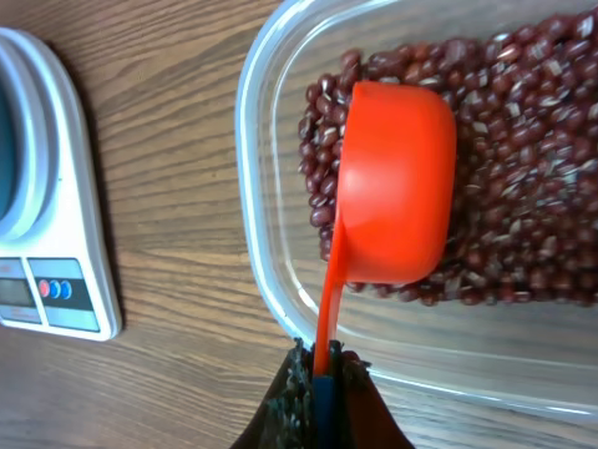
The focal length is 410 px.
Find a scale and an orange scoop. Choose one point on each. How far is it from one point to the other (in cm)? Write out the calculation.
Scale: pixel (40, 255), depth: about 28.6 cm
Orange scoop: pixel (400, 141), depth: about 11.3 cm
Difference across the image: about 23.3 cm
Depth difference = 28.6 - 11.3 = 17.3 cm
Straight-line distance = sqrt(difference across the image^2 + depth difference^2) = sqrt(23.3^2 + 17.3^2) = 29.0 cm
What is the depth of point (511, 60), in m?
0.128
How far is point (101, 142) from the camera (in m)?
0.273
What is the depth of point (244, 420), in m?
0.246
